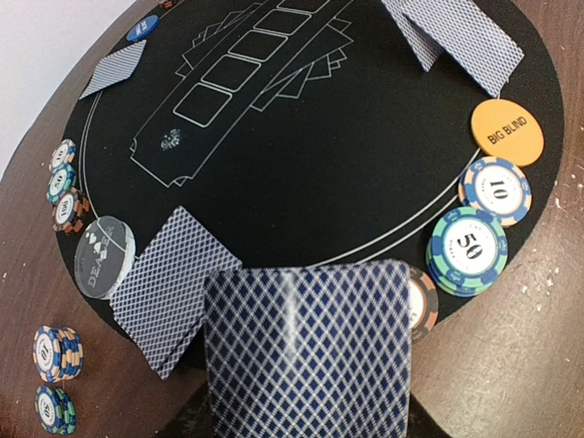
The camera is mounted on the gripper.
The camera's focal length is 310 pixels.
The estimated depth of the spot at pixel (277, 101) from the camera is 7.8 inches.
Along the camera's viewing axis, the spot at pixel (219, 192) is 7.3 inches out.
Depth-wise, the spot at pixel (232, 117) exceeds the spot at pixel (250, 278) by 5.4 inches.
From the spot at pixel (85, 140) to the spot at pixel (219, 192) it is 7.5 inches.
The direct distance between the spot at pixel (478, 385) and the spot at pixel (277, 101) works out to 8.2 inches.
